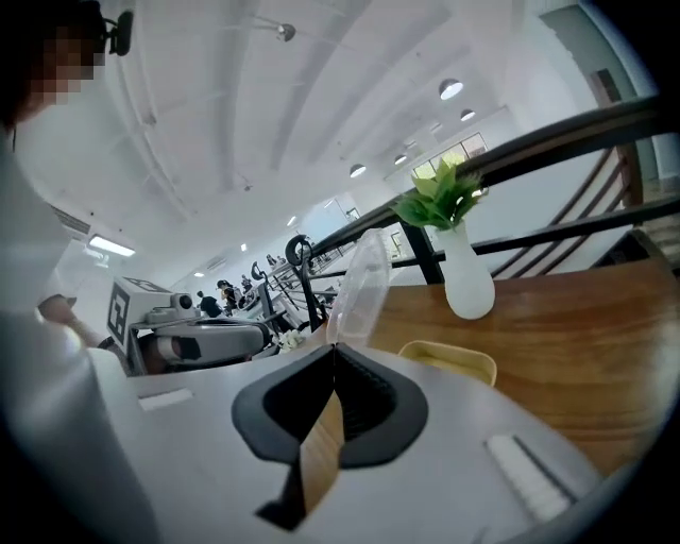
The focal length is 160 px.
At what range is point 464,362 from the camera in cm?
23.4

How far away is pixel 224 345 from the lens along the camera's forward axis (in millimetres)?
116

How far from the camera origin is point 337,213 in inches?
253.40

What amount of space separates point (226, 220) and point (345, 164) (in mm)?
4945

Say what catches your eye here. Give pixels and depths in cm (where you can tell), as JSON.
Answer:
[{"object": "clear plastic lid", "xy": [361, 287]}, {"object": "beige container", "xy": [452, 359], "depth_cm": 26.0}, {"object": "wooden table", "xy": [579, 328]}, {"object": "white vase", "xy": [466, 281], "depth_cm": 28.9}]

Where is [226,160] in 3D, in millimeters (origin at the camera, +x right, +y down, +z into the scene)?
(-2825, -2726, 3146)

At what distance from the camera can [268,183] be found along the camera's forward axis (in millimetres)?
4678

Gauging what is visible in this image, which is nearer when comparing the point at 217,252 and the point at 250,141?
the point at 250,141

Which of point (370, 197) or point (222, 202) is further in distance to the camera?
point (370, 197)

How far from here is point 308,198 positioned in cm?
559.8

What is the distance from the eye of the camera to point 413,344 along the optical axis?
0.325 metres

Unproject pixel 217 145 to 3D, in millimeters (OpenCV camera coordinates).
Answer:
(-2655, -2709, 2504)

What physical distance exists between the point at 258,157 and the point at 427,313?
538.8 cm

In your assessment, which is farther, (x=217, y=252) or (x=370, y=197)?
(x=370, y=197)

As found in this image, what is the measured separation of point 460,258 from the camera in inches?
11.28

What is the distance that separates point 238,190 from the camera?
4.258 m

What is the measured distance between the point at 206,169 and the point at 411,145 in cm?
735.5

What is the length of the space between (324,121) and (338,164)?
2.086 m
